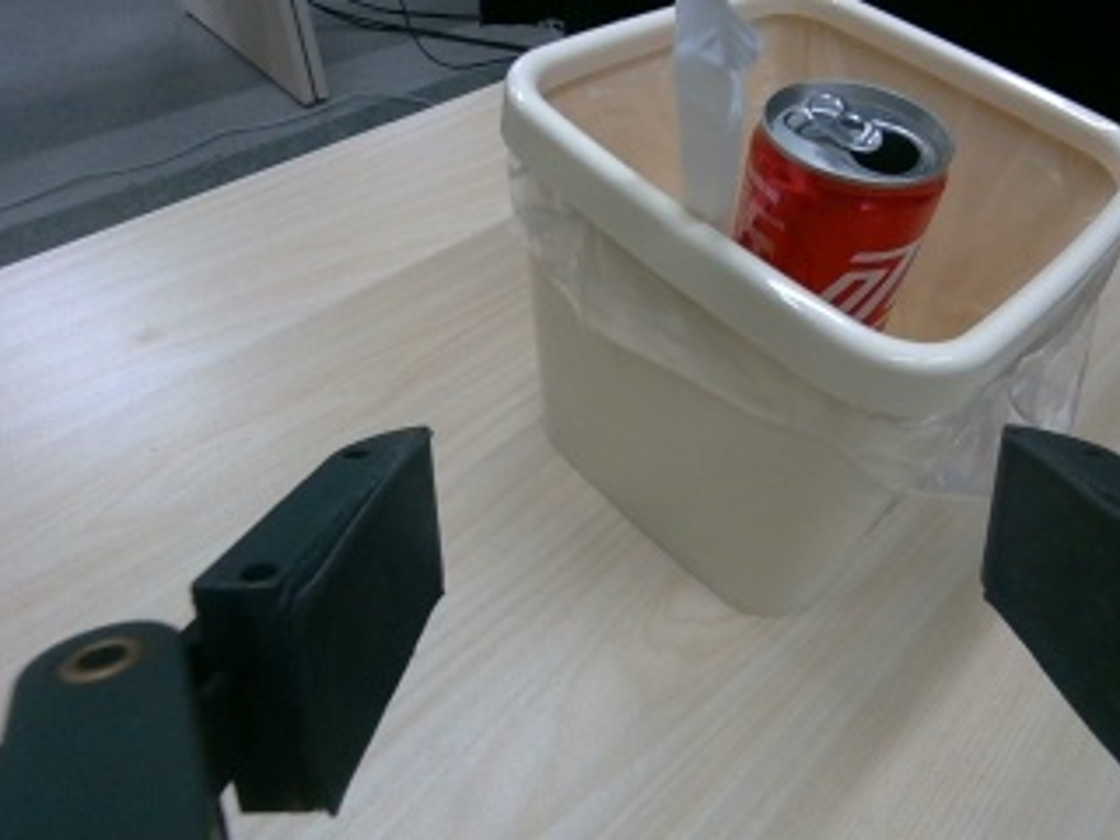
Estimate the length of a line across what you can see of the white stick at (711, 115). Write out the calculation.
True size ~ 1.4 cm
Opposite edges: (675, 113), (745, 118)
Apparent size = sqrt((745 - 675)**2 + (118 - 113)**2) = 70 px
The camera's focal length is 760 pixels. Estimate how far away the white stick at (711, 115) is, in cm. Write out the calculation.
Depth = focal length * true size / apparent size = 760 * 1.4 / 70 = 15.2 cm
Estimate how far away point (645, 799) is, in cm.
24.1
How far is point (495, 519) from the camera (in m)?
0.298
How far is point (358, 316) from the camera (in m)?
0.358
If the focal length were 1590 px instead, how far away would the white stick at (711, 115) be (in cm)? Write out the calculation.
Depth = focal length * true size / apparent size = 1590 * 1.4 / 70 = 31.8 cm
